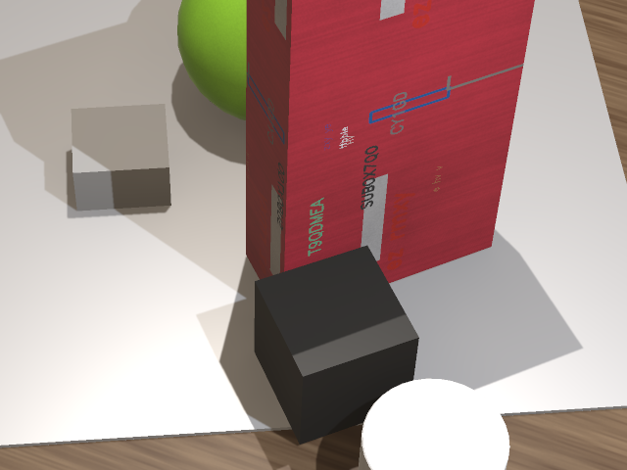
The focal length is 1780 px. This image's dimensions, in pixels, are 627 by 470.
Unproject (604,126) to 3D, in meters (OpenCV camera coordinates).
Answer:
(0.118, -0.044, 0.720)

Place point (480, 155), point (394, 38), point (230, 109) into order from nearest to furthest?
point (394, 38)
point (480, 155)
point (230, 109)

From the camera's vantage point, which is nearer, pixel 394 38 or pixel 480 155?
pixel 394 38

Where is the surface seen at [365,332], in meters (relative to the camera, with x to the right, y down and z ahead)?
(0.018, 0.033, 0.601)

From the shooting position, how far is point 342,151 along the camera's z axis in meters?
0.59

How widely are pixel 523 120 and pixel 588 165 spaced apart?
0.03 metres

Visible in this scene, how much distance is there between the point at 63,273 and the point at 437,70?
0.17 metres

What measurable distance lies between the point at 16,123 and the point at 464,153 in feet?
0.63

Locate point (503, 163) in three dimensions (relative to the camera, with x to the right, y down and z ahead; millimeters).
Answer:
(68, -26, 640)

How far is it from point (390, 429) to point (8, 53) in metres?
0.25

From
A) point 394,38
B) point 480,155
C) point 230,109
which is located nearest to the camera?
point 394,38

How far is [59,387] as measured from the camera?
63.5cm

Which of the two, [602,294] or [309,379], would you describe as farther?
[602,294]

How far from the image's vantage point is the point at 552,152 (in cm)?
71.1

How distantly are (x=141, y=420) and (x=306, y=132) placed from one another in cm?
12.5

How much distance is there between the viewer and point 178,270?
2.193 feet

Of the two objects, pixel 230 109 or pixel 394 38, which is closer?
pixel 394 38

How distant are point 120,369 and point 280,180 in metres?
0.10

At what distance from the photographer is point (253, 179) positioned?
0.63 m

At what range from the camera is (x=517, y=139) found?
2.345ft

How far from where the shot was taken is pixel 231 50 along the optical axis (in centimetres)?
66.9

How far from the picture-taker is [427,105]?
1.951 feet

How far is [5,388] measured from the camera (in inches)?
24.94
